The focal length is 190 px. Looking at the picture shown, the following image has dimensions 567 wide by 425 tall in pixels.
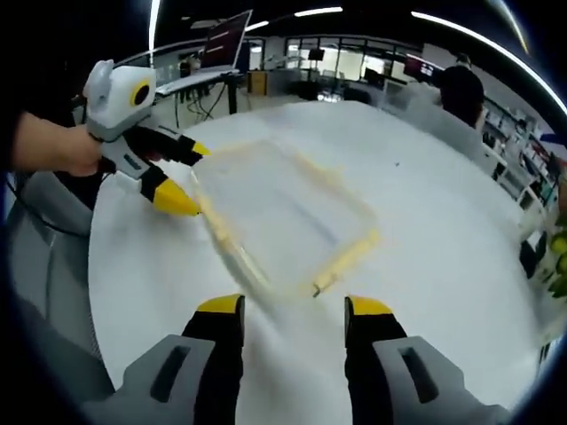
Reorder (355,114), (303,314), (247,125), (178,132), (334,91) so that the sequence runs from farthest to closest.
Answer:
(334,91), (355,114), (247,125), (178,132), (303,314)

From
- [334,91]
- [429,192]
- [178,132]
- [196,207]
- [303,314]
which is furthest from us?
[334,91]

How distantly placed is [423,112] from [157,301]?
1179mm

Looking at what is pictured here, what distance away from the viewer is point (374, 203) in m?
0.252

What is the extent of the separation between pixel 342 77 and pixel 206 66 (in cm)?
497.9

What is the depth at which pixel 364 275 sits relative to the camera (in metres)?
0.174

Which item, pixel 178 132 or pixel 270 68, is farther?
pixel 270 68

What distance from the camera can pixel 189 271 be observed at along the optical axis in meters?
0.172

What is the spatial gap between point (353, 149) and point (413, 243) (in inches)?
9.98

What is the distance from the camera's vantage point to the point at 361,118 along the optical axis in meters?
0.597

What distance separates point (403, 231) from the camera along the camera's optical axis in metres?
0.216

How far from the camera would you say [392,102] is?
1.594m

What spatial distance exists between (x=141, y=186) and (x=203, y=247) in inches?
3.75

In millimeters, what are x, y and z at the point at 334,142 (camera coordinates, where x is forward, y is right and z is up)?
(396, 116, 160)

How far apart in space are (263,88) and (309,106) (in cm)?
452.1

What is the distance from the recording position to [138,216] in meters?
0.224

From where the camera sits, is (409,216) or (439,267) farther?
(409,216)

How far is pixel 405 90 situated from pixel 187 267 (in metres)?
2.289

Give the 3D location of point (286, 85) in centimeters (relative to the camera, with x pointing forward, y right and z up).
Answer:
(421.0, 3.4, 340.0)

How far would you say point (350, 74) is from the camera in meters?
3.838

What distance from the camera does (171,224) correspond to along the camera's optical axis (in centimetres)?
21.7

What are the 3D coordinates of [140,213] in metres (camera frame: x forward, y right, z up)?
(0.228, -0.220, 0.000)

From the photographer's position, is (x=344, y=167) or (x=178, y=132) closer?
(x=178, y=132)
